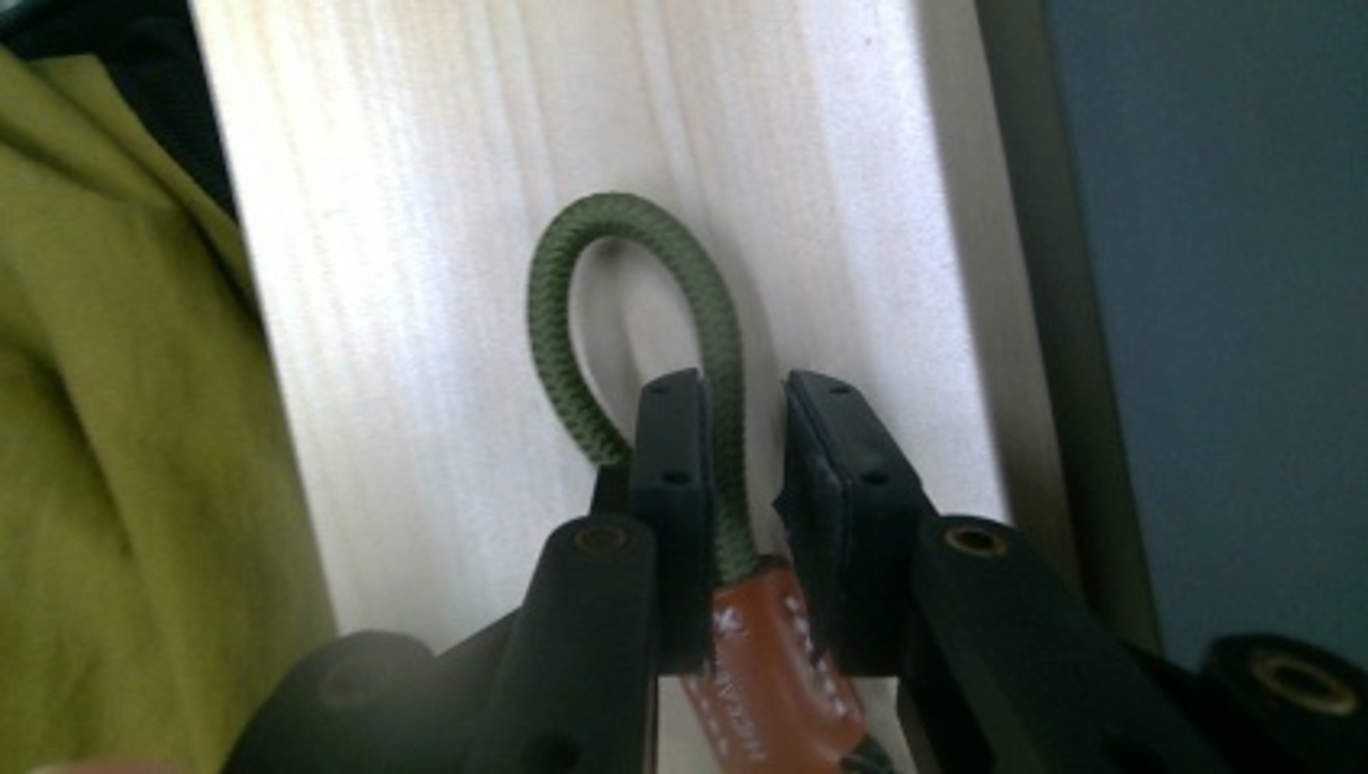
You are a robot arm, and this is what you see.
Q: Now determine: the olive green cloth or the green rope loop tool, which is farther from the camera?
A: olive green cloth
